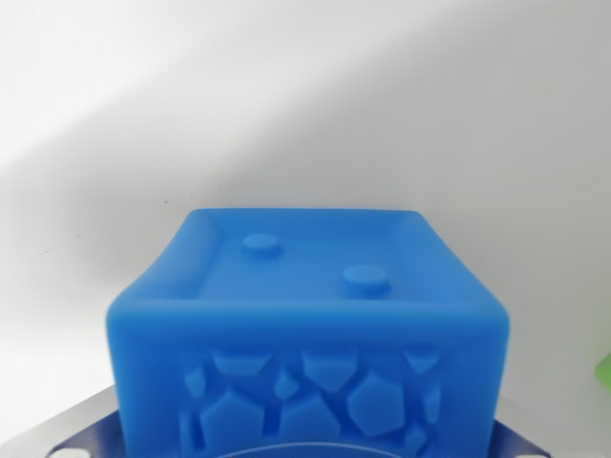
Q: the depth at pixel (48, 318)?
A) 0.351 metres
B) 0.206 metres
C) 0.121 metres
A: C) 0.121 metres
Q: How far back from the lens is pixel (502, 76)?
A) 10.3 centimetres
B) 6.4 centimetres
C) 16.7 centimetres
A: A) 10.3 centimetres
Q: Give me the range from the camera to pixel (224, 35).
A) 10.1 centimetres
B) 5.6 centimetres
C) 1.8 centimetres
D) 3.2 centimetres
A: A) 10.1 centimetres
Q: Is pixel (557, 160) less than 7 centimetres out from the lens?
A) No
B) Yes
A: A) No
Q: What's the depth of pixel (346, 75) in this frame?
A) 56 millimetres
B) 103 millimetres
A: B) 103 millimetres
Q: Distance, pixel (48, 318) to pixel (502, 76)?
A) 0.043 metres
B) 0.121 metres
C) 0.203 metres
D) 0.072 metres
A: B) 0.121 metres
